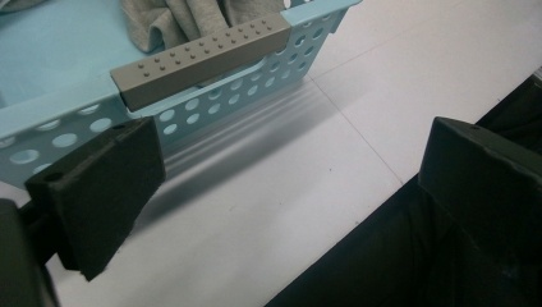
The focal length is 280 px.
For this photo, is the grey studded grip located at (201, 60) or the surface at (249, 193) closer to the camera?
the grey studded grip located at (201, 60)
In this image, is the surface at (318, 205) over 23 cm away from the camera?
no
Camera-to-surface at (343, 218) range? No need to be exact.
18 cm
